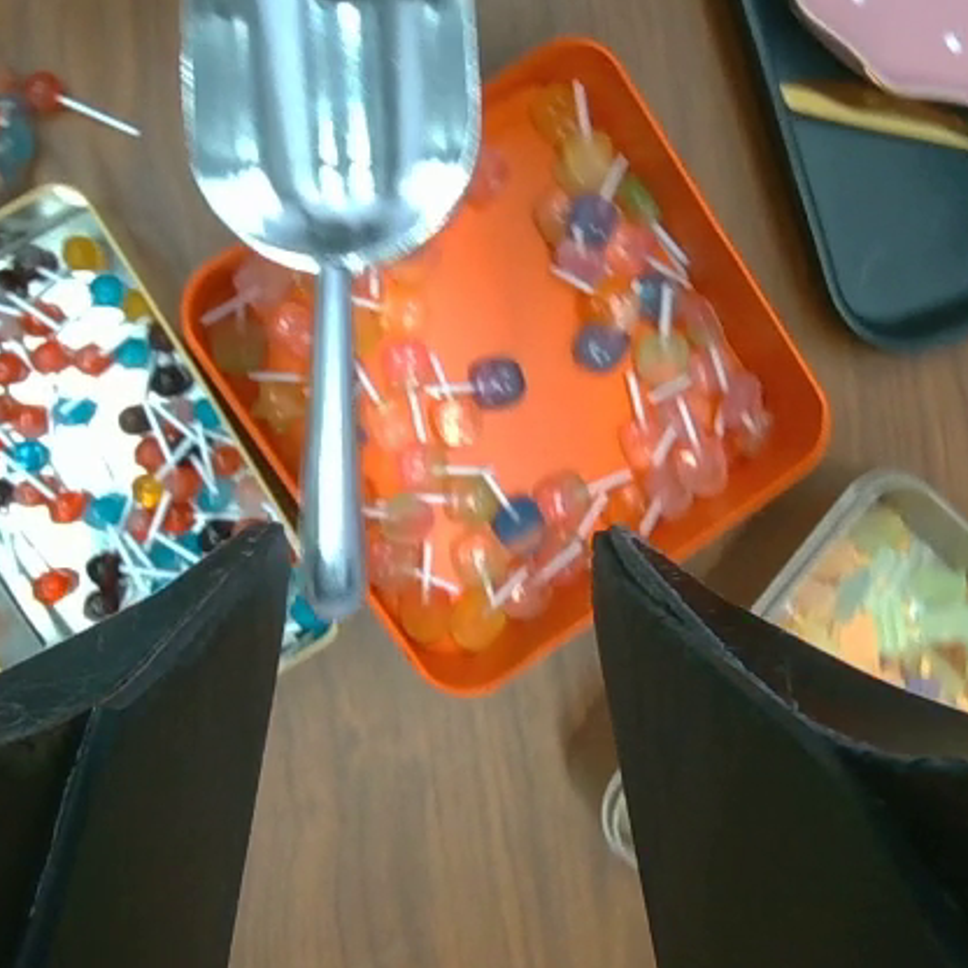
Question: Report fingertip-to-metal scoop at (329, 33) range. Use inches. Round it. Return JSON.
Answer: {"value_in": 4}

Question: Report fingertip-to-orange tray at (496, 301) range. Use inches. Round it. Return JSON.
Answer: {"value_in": 10}

